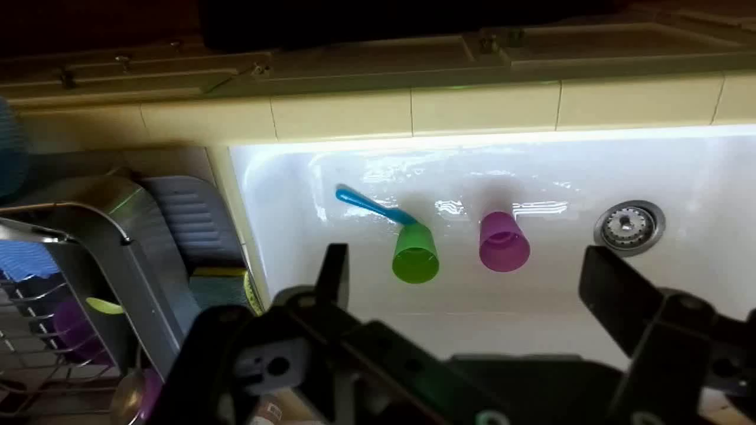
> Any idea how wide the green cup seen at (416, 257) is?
7.2 centimetres or so.
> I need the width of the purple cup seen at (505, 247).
Close to 6.9 centimetres.
